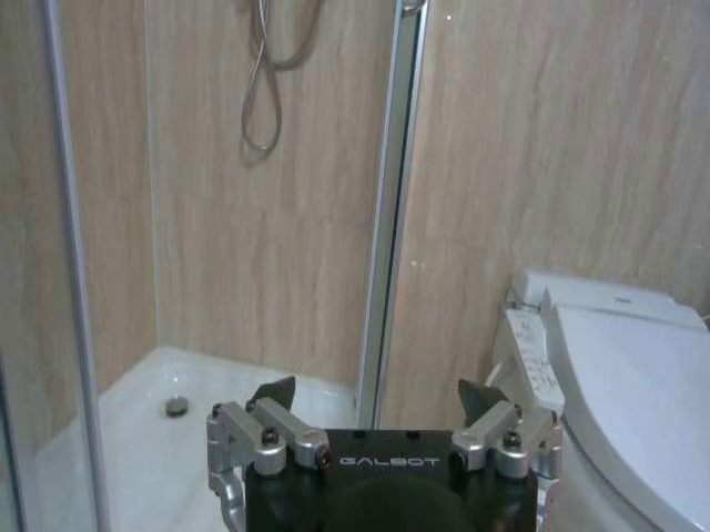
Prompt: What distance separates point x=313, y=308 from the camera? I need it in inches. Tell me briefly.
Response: Somewhere near 51.5 inches.

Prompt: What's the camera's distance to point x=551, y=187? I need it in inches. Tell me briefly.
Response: Roughly 45.8 inches from the viewpoint.

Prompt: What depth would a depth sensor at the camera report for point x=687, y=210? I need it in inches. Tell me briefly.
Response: 45.0 inches from the camera.

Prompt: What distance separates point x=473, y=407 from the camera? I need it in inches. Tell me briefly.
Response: It's 7.4 inches away.

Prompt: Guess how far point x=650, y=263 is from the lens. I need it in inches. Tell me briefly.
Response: Somewhere near 46.6 inches.

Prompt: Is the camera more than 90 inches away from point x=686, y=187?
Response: No.

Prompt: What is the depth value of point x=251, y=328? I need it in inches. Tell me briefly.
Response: Point x=251, y=328 sits about 53.0 inches away.

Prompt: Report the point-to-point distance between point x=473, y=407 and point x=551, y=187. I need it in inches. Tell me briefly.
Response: Approximately 45.2 inches.

